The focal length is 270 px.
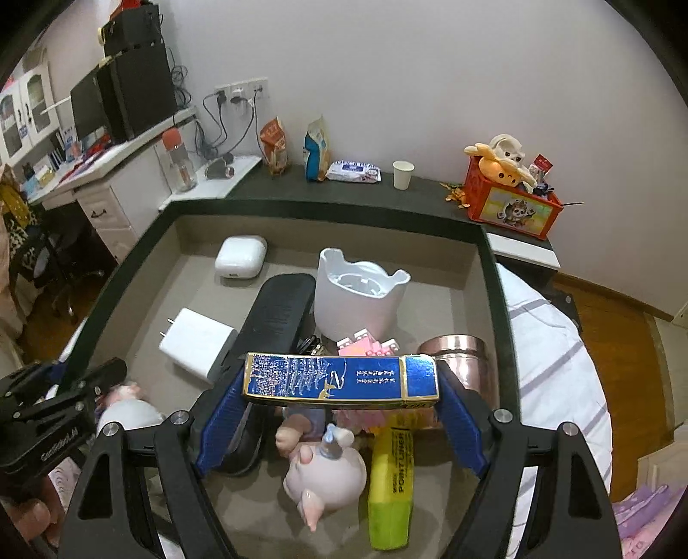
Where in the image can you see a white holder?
(356,296)

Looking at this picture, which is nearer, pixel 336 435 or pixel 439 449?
pixel 336 435

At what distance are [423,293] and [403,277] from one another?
0.202 ft

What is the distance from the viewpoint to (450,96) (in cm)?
66.5

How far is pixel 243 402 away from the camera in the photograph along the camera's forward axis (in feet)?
0.322

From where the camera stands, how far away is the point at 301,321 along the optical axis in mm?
173

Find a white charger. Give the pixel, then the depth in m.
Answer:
(198,344), 0.157 m

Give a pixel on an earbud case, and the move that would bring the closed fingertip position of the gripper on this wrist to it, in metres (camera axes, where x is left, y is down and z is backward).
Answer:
(241,255), offset (0.082, -0.069, -0.080)

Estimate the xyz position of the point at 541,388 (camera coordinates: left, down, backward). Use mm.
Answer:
(-158, 73, -153)

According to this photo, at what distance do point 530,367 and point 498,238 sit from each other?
717mm

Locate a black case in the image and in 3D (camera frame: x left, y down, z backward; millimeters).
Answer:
(280, 313), at (40, 13, -176)

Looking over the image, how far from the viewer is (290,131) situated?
902mm

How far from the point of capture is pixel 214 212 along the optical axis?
21.4cm

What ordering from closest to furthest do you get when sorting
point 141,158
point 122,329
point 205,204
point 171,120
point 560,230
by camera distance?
point 122,329 → point 205,204 → point 141,158 → point 171,120 → point 560,230

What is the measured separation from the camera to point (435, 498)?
0.118 m

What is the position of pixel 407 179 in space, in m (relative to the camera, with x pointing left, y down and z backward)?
(-0.238, -0.404, -0.843)

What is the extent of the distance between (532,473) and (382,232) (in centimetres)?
22.0

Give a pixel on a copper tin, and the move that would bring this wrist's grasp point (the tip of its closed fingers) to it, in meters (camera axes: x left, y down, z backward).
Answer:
(460, 357), offset (-0.064, -0.003, 0.000)

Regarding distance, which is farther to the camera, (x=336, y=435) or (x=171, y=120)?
(x=171, y=120)

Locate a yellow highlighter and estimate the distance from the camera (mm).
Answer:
(391, 481), 112 mm

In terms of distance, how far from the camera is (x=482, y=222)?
2.553 ft

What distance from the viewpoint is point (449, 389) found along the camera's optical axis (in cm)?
8.9

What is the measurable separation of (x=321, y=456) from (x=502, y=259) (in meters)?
0.830
